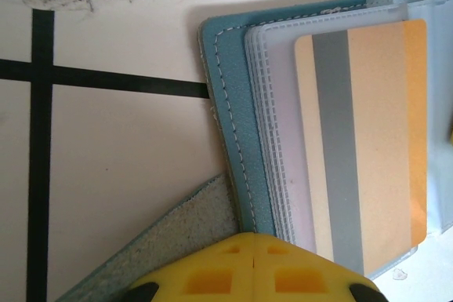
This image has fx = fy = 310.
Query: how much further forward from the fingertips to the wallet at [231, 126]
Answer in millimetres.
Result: 5
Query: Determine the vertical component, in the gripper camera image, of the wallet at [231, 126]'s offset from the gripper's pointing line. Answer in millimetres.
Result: up by 38
